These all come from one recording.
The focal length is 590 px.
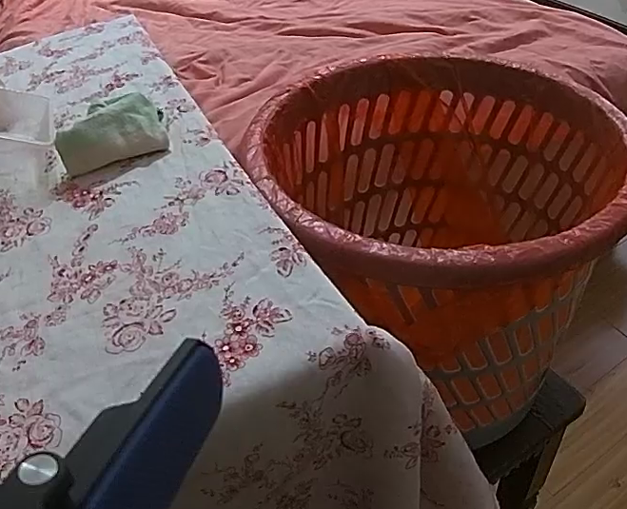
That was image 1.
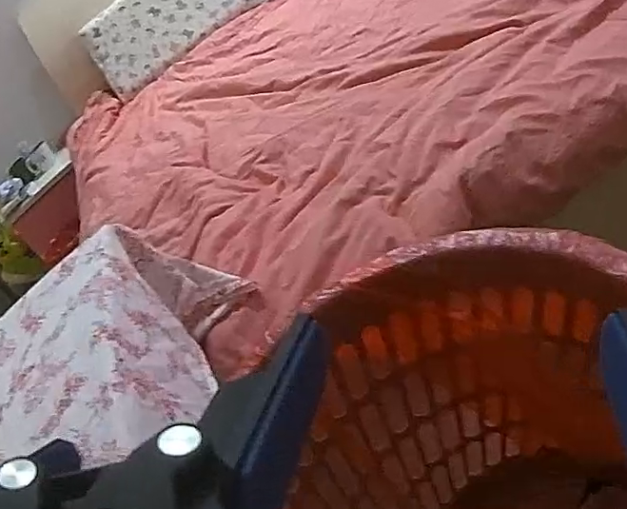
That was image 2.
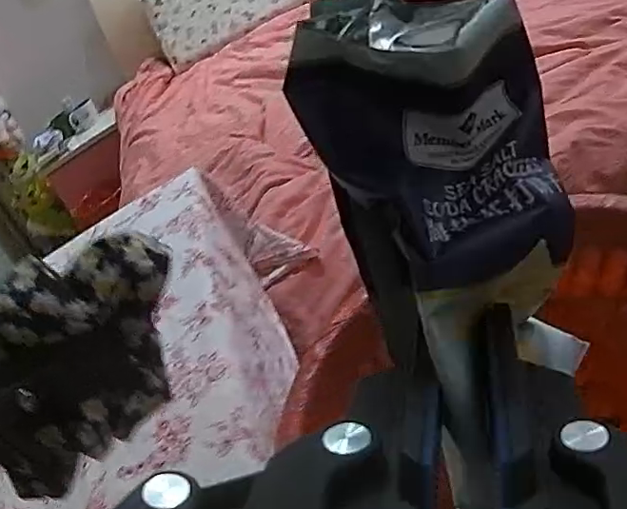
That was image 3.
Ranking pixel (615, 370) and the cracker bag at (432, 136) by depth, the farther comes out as pixel (615, 370).
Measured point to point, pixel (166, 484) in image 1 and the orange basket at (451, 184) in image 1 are 0.482 meters apart.
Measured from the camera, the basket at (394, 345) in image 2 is 0.347 meters away.
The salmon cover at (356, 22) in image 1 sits 1.300 meters from the camera.
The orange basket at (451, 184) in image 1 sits 0.535 meters from the camera.
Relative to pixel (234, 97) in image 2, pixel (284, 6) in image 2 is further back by 0.371 meters.
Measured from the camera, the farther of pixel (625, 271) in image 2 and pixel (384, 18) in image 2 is pixel (384, 18) in image 2.
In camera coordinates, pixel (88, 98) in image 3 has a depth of 2.407 meters.
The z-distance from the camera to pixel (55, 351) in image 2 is 0.460 meters.
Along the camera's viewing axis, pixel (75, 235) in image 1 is 0.309 meters out.
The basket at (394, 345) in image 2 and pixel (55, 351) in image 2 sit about 0.294 meters from each other.
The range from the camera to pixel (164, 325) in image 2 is 0.516 meters.
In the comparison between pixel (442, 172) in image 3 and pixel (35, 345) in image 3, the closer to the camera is pixel (442, 172) in image 3.
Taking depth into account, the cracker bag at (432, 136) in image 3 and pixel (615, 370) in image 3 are 0.352 meters apart.
